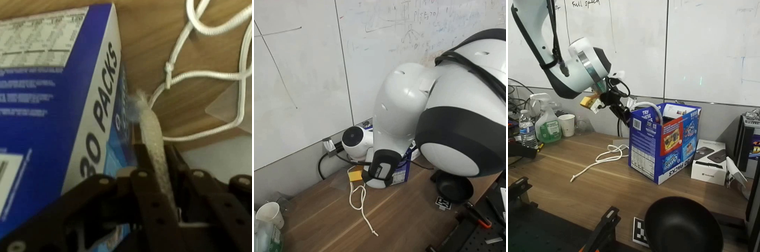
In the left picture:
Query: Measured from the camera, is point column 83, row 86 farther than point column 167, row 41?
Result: no
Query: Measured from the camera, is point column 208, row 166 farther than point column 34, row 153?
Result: yes
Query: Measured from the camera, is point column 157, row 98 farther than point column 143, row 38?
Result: yes
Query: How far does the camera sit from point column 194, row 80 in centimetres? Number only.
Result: 32.8
